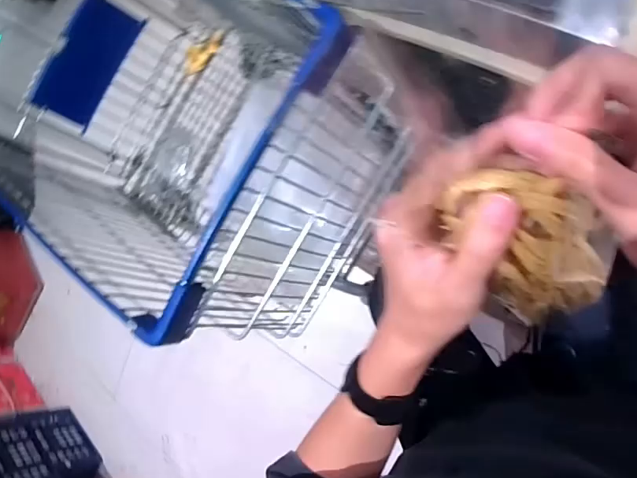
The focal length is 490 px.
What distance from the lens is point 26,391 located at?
5.761 feet

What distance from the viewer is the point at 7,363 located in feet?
5.97

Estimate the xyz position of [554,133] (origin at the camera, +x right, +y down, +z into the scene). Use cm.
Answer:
(9.9, -4.5, 18.4)

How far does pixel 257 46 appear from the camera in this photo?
948 mm

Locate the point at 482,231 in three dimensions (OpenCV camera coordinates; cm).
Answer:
(7.9, -0.3, 22.4)

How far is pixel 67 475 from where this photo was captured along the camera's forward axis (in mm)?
1411

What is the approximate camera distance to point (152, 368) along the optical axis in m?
1.55

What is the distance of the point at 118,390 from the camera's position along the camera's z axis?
5.288 feet

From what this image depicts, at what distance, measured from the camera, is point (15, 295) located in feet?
5.73

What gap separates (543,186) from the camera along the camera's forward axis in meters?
0.23

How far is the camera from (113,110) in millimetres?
968
